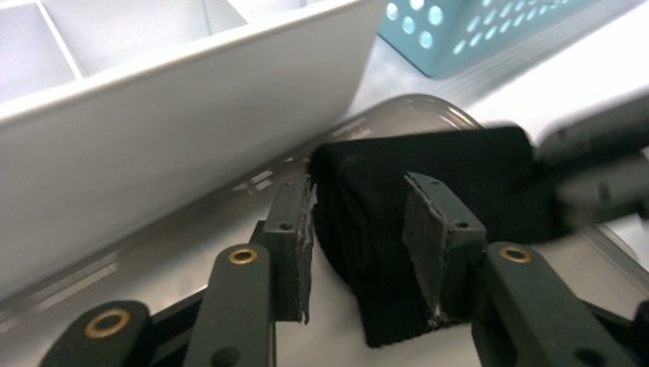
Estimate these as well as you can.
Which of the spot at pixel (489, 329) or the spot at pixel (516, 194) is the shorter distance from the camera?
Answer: the spot at pixel (489, 329)
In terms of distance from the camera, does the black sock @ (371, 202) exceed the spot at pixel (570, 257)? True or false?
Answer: false
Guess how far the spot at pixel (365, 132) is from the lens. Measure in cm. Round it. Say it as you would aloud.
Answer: eighteen centimetres
